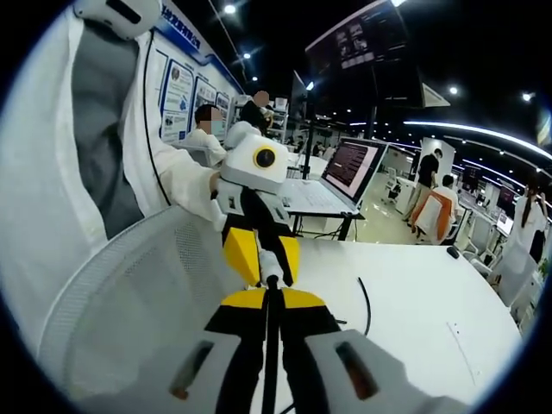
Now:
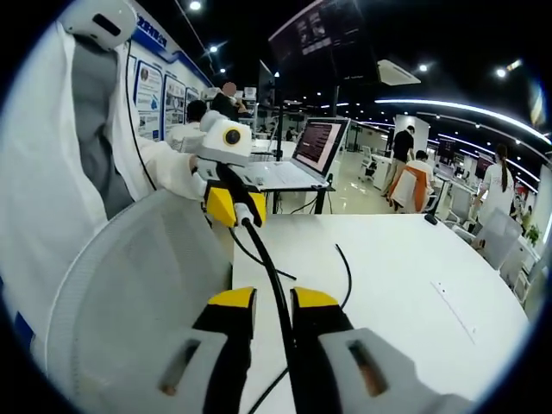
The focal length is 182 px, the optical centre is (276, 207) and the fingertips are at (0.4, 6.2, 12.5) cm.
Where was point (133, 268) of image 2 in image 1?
[136, 291]
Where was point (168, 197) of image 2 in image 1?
[183, 215]
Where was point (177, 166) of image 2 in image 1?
[196, 181]
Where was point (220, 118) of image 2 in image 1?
[251, 133]
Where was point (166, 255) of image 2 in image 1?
[175, 281]
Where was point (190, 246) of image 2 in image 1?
[203, 271]
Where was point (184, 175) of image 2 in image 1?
[202, 194]
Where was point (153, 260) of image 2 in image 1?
[159, 285]
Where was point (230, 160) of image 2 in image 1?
[260, 186]
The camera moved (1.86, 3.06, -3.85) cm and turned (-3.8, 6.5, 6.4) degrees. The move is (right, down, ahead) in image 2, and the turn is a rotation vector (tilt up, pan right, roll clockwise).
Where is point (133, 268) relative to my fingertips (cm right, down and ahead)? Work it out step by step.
Same point in image 1: (136, 291)
Lens distortion: too large to triangulate
Depth ≈ 17.3 cm
Right of the camera ≈ -18.7 cm
Down from the camera ≈ 8.0 cm
Offset = (right, down, depth) - fingertips = (-18.7, 8.0, 17.3) - (0.4, 6.2, 12.5) = (-19.1, 1.8, 4.8) cm
Would closing now pinch that exact spot? no
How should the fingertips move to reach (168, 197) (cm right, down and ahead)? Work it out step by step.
Same point in image 1: (183, 215)
Lens distortion: too large to triangulate
Depth ≈ 28.2 cm
Right of the camera ≈ -19.0 cm
Down from the camera ≈ -1.9 cm
Offset = (right, down, depth) - fingertips = (-19.0, -1.9, 28.2) - (0.4, 6.2, 12.5) = (-19.4, -8.1, 15.7) cm
Would closing now pinch that exact spot? no
